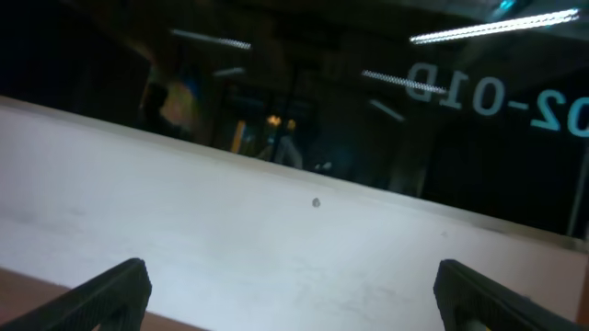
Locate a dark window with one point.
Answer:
(369,83)

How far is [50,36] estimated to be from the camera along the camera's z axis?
76.2 centimetres

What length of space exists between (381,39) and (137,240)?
0.734 m

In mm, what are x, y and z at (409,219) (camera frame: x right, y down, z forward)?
(248, 116, 630)

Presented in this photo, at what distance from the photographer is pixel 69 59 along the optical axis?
2.477 feet

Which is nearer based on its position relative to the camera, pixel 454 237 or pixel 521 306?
pixel 521 306

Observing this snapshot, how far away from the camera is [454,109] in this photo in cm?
69.0

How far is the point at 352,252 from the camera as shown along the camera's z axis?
0.635m

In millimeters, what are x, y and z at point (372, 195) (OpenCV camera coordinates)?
(172, 67, 640)

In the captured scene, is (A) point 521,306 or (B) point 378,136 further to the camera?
(B) point 378,136

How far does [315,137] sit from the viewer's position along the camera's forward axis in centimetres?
70.4

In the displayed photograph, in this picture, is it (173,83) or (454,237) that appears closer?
(454,237)

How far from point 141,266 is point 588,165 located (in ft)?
2.998

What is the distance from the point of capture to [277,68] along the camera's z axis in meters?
0.722

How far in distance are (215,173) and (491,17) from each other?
73.6 cm

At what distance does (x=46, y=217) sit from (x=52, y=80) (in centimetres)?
34.7

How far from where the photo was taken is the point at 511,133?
0.678 metres

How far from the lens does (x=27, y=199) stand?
690 mm
